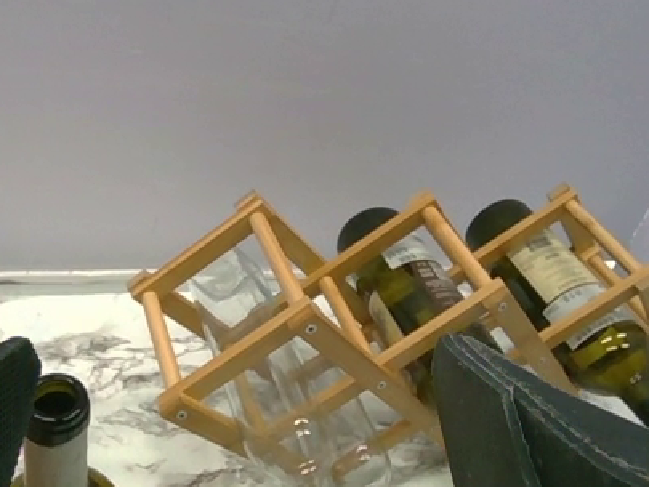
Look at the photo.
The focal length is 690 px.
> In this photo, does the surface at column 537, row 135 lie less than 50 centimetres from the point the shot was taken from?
No
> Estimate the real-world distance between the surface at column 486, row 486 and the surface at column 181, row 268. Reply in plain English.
roughly 42.9 centimetres
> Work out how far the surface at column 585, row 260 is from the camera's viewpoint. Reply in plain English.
Around 70.7 centimetres.
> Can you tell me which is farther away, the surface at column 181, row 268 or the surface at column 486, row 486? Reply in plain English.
The surface at column 181, row 268 is the more distant one.
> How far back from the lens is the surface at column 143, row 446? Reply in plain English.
Roughly 60.0 centimetres.
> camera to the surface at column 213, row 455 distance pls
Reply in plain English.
About 61.2 centimetres from the camera.
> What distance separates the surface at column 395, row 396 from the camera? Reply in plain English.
Roughly 53.3 centimetres.
